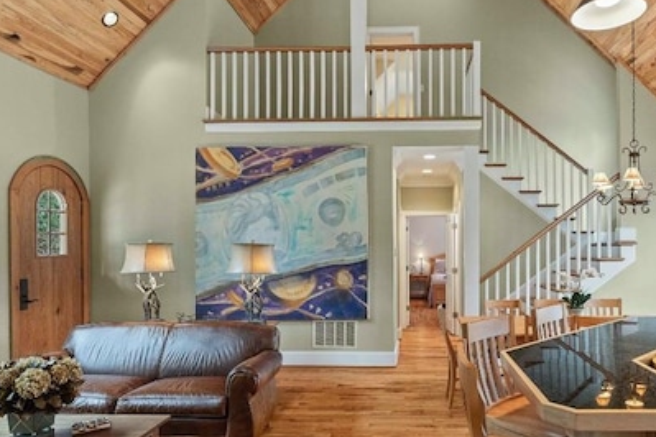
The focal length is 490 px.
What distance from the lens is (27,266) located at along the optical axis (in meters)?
5.21

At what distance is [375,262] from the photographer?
5429 mm

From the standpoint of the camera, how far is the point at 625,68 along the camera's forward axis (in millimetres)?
5928

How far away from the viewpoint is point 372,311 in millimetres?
5421

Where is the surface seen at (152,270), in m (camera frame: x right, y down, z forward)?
(-1.64, 0.51, 5.00)

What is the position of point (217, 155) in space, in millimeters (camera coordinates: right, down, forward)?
(-1176, -693, 5741)

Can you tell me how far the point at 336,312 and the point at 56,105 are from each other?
144 inches

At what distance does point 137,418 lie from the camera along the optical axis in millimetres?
2770

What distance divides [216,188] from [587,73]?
5222 mm

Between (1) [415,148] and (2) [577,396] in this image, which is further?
(1) [415,148]

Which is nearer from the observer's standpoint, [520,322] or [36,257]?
[520,322]

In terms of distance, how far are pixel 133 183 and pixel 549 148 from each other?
16.5 feet

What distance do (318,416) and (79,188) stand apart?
3.82 m

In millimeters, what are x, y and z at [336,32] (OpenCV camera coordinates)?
(168, -2683, 7256)

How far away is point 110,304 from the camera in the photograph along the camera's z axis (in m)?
5.99

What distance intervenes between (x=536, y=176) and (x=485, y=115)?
102 cm

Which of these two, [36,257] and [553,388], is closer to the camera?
[553,388]

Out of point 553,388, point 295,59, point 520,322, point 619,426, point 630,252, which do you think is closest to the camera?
point 619,426

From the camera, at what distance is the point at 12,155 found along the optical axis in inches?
202

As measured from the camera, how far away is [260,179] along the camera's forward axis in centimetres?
566

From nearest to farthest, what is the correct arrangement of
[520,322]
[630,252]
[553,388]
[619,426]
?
[619,426] < [553,388] < [520,322] < [630,252]

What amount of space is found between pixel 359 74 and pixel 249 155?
1.51 metres

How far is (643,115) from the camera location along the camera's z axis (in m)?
5.78
